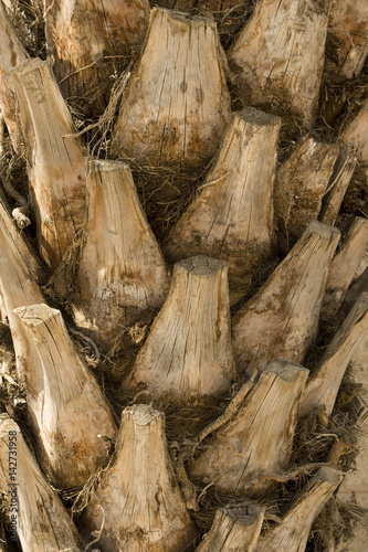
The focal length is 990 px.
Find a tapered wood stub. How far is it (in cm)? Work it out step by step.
Pixel: (52, 160)
Edge pixels: (37, 59), (56, 266)
Size in the image = sqrt((56 - 37)^2 + (266 - 59)^2) = 208 px
True size ≈ 25.0 cm
Distance from the camera = focal length * true size / size in the image = 990 * 25.0 / 208 = 119.0 cm
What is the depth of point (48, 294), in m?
1.21
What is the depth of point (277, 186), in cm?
119.2
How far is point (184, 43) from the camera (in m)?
1.15
